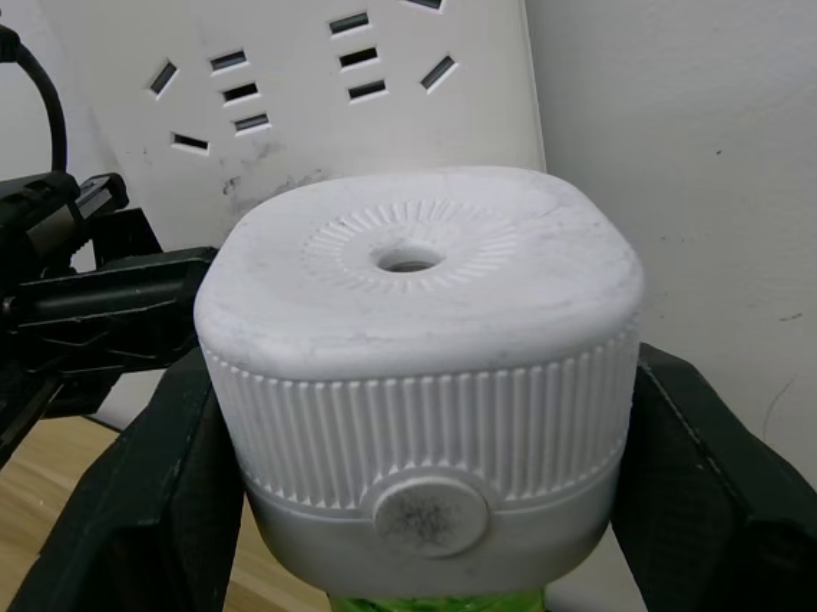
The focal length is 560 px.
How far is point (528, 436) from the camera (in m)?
0.061
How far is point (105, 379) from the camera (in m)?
0.134
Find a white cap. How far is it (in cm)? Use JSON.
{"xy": [419, 336], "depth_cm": 5.7}
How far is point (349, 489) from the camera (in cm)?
6.4
